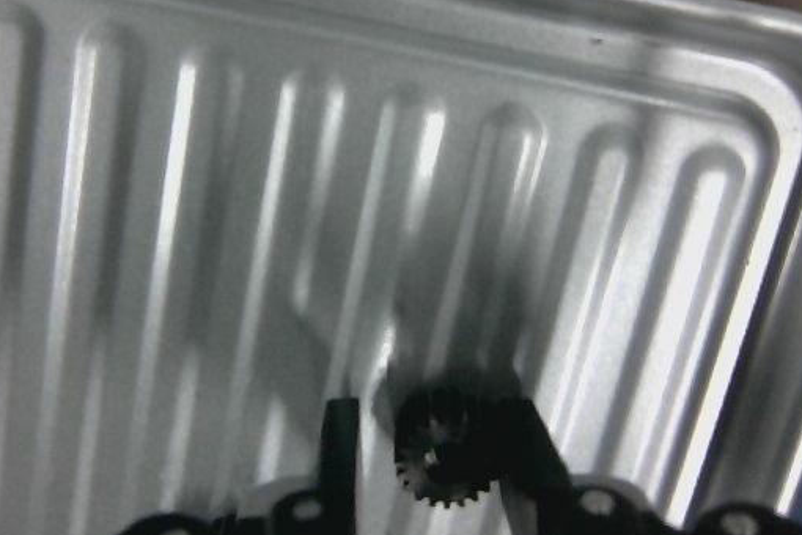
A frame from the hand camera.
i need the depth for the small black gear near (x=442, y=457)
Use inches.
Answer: 5.7in
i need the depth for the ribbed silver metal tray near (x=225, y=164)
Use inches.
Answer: 5.9in
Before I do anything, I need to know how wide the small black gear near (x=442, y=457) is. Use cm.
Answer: 1.8cm
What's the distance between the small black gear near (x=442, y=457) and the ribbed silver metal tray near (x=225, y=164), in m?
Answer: 0.073m
